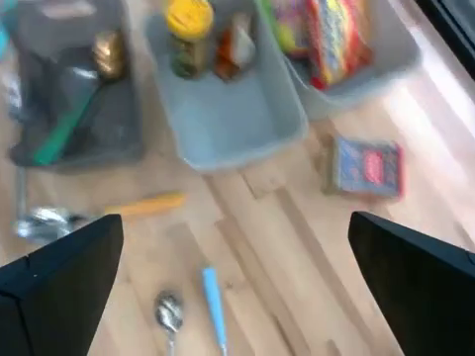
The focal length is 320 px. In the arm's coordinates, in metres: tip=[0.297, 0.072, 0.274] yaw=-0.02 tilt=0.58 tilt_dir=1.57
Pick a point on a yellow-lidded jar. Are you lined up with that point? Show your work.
Yellow-lidded jar: pixel (188, 63)
Spot straight below the gripper: (226, 242)
Offset right in the image ≈ -0.045 m
Offset up in the image ≈ 0.209 m
Image right, in the arm's axes = (cos(yaw), sin(yaw)) = (cos(-0.02), sin(-0.02)) = (1.000, -0.020)
Image up, in the arm's axes = (-sin(yaw), cos(yaw)) = (0.020, 1.000)
Move = offset right × image right + offset up × image up = -0.045 × (1.000, -0.020) + 0.209 × (0.020, 1.000) = (-0.041, 0.210) m
Target = tip + move = (0.297, 0.072) + (-0.041, 0.210) = (0.256, 0.282) m
Length of the move = √((-0.041)² + 0.210²) = 0.214 m
Lined up (within 0.02 m)? 0.214 ≥ 0.02, so no
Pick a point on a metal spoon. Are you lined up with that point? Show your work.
Metal spoon: pixel (168, 305)
Spot straight below the gripper: (226, 242)
Offset right in the image ≈ -0.066 m
Offset up in the image ≈ -0.070 m
Image right, in the arm's axes = (cos(yaw), sin(yaw)) = (cos(-0.02), sin(-0.02)) = (1.000, -0.020)
Image up, in the arm's axes = (-sin(yaw), cos(yaw)) = (0.020, 1.000)
Move = offset right × image right + offset up × image up = -0.066 × (1.000, -0.020) + (-0.070) × (0.020, 1.000) = (-0.067, -0.069) m
Target = tip + move = (0.297, 0.072) + (-0.067, -0.069) = (0.230, 0.003) m
Length of the move = √((-0.067)² + (-0.069)²) = 0.096 m
Lined up (within 0.02 m)? 0.096 ≥ 0.02, so no
